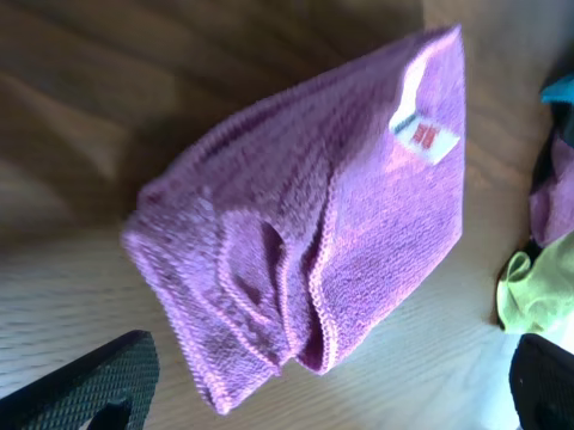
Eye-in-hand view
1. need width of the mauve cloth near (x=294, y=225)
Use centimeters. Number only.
10.0
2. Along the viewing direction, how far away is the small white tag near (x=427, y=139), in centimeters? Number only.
14.0
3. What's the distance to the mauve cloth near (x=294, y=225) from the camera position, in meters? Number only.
0.103
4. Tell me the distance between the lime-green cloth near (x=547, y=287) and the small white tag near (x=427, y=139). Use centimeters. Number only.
36.0
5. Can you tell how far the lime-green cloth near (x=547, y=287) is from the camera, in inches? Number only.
16.5
